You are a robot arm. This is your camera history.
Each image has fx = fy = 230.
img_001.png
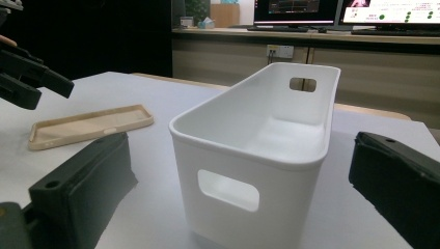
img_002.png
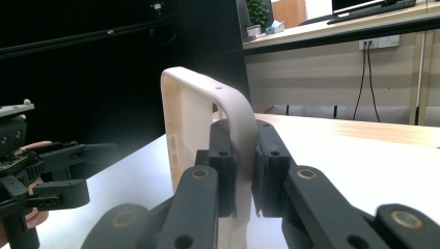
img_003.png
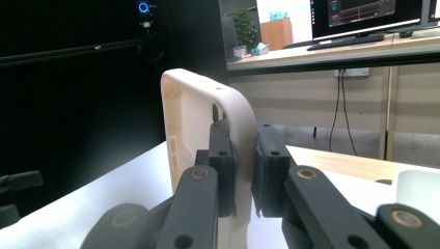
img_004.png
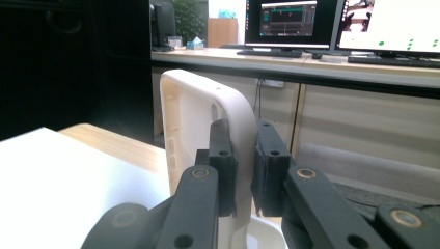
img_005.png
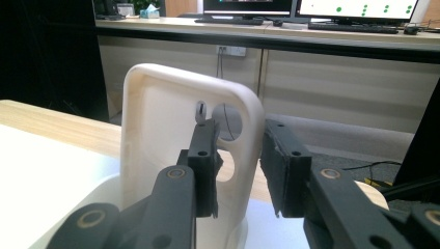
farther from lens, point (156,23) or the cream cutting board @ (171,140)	point (156,23)
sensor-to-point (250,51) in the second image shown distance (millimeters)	1300
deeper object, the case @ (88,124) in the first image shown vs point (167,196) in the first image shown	case @ (88,124) in the first image shown
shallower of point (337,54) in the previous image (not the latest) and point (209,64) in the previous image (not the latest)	point (209,64) in the previous image (not the latest)
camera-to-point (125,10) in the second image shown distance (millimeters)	1305
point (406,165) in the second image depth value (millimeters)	289
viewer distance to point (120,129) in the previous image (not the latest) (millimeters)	1655
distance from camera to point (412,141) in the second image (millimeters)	352
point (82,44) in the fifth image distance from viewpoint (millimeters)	1173
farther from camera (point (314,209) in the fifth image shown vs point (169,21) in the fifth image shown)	point (169,21) in the fifth image shown
